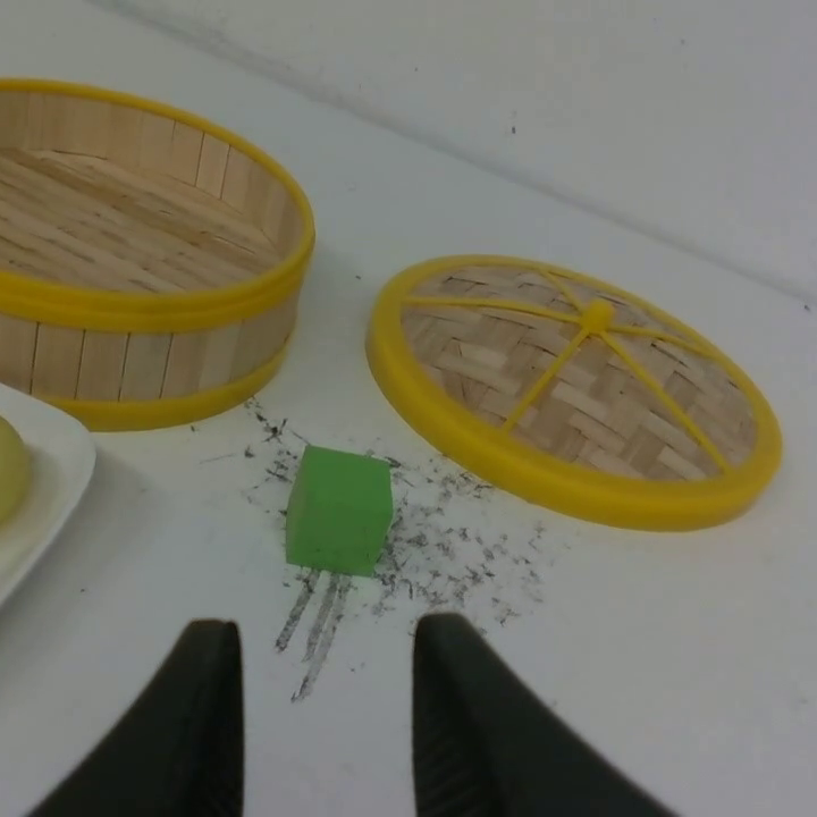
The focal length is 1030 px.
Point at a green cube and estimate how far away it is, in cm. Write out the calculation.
Location: (340, 508)
Edge pixels: (328, 572), (351, 452)
Span in the image = sqrt((351 - 328)^2 + (572 - 452)^2) = 122 px
Actual span ≈ 4.8 cm
Depth = focal length * actual span / span in the image = 1030 * 4.8 / 122 = 40.5 cm
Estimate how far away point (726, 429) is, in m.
0.514
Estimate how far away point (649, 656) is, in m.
0.407
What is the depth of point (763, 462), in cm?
50.4
